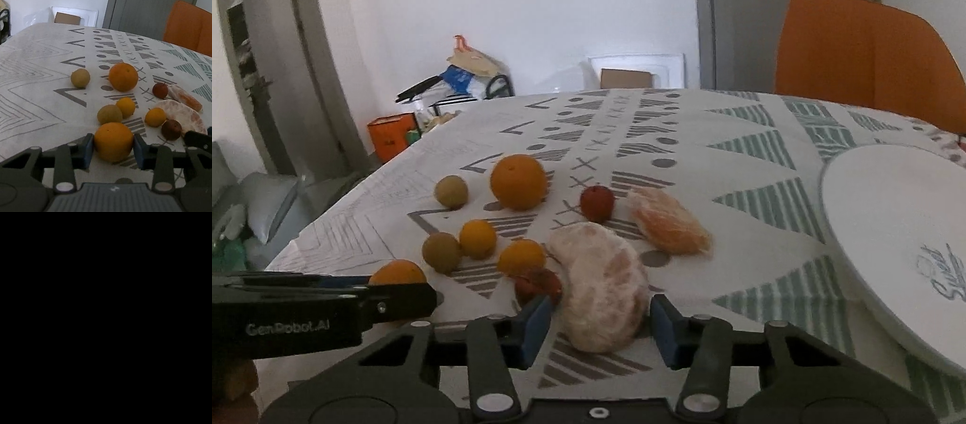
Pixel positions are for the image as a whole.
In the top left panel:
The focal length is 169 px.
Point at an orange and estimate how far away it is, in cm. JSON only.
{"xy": [113, 140], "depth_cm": 13.2}
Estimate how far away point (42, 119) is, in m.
0.173
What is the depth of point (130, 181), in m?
0.144
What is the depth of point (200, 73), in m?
0.372
